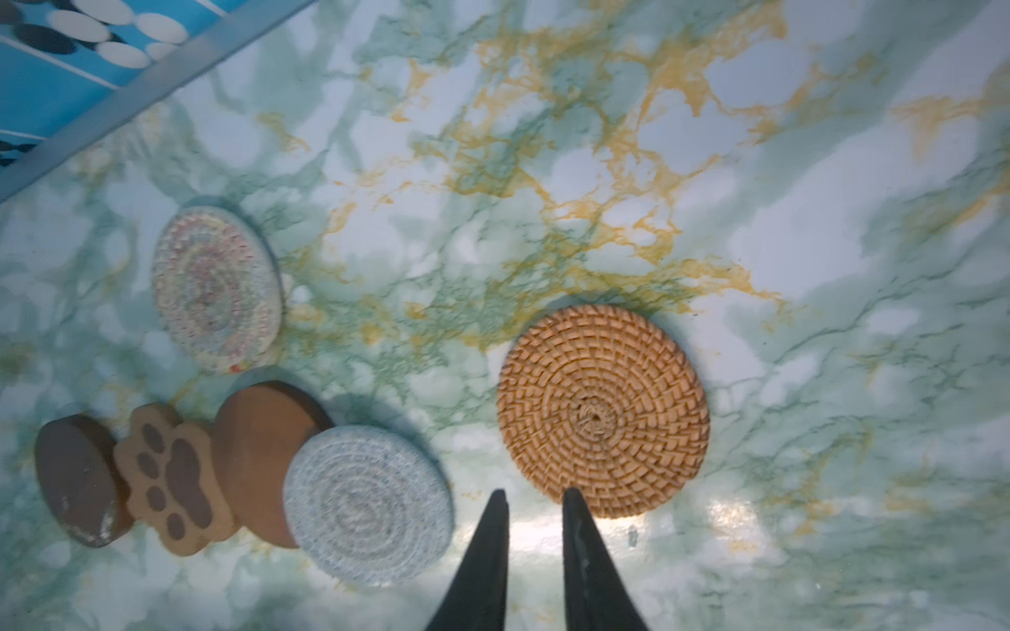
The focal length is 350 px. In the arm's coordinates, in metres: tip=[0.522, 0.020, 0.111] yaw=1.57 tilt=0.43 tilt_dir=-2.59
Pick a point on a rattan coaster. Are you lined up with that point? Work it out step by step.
Rattan coaster: at (601, 395)
Where the gripper would land: (566, 397)
Error right in the picture ≈ 0.017 m
Error up in the picture ≈ 0.002 m
Picture right, in the arm's axes = (cos(yaw), sin(yaw)) = (cos(1.57), sin(1.57)) = (0.001, 1.000)
Picture up, in the arm's axes = (-sin(yaw), cos(yaw)) = (-1.000, 0.001)
Move = error right · picture right + error up · picture up = 0.017 · (0.001, 1.000) + 0.002 · (-1.000, 0.001) = (-0.002, 0.017) m
Goal = tip + move = (0.522, 0.020) + (-0.002, 0.017) = (0.520, 0.037) m
Length of the move = √((-0.002)² + 0.017²) = 0.017 m
Lined up (within 0.02 m)? 0.017 < 0.02, so yes
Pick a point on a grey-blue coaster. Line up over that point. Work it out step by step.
Grey-blue coaster: at (366, 494)
Where the gripper would land: (566, 397)
Error right in the picture ≈ -0.121 m
Error up in the picture ≈ -0.066 m
Picture right, in the arm's axes = (cos(yaw), sin(yaw)) = (cos(1.57), sin(1.57)) = (0.001, 1.000)
Picture up, in the arm's axes = (-sin(yaw), cos(yaw)) = (-1.000, 0.001)
Move = error right · picture right + error up · picture up = -0.121 · (0.001, 1.000) + (-0.066) · (-1.000, 0.001) = (0.066, -0.121) m
Goal = tip + move = (0.522, 0.020) + (0.066, -0.121) = (0.588, -0.101) m
Length of the move = √(0.066² + (-0.121)²) = 0.138 m
Lined up already (within 0.02 m)? 0.138 ≥ 0.02, so no
